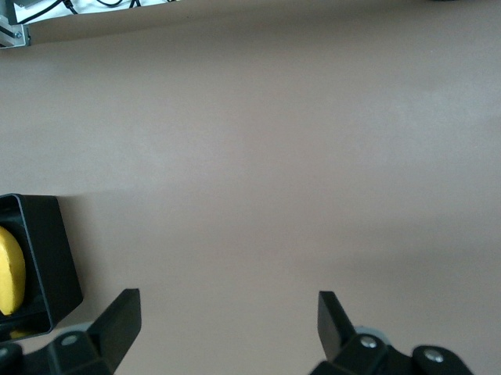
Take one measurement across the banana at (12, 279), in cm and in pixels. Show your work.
Real span ≈ 14.0 cm
Edges: (12, 236), (12, 312)
Span in the image = 312 - 236 = 76 px
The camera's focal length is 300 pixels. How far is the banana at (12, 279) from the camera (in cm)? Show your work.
Depth = focal length · real span / span in the image = 300 · 14.0 / 76 = 55.3 cm
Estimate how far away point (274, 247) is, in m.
0.578
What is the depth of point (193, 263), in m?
0.587
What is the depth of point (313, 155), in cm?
57.0
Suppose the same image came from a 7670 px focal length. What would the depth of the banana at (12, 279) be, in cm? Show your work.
Depth = focal length · real span / span in the image = 7670 · 14.0 / 76 = 1412.9 cm
